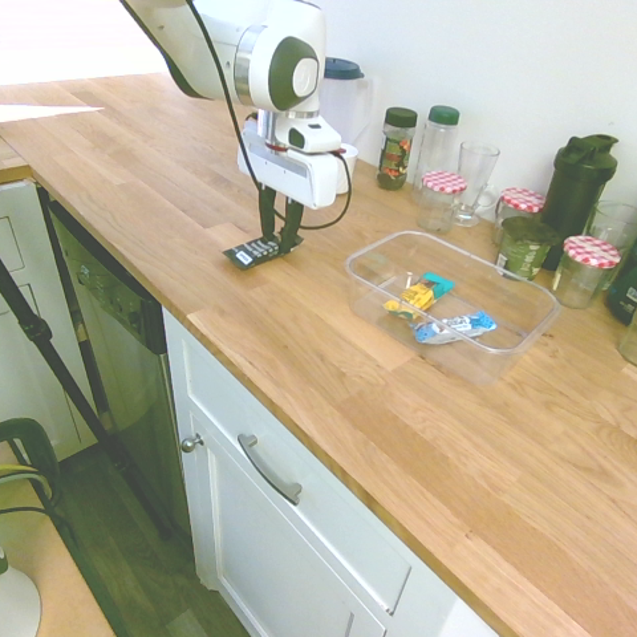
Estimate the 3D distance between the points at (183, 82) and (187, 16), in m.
0.078
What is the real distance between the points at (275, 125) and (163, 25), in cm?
19.6
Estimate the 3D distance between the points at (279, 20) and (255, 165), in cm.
23.0
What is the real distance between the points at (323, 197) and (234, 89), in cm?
18.2
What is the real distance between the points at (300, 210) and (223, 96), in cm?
20.7
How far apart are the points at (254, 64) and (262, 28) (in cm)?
4.5
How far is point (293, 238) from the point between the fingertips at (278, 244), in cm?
3.9
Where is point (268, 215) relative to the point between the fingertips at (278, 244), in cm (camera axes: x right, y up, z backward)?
-1.3, 4.5, 1.7
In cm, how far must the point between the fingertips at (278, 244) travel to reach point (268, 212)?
5.4
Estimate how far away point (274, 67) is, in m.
0.592
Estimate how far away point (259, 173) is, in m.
0.806
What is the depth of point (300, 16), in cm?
63.7
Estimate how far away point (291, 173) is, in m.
0.753
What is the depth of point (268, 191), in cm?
81.4
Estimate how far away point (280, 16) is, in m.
0.624
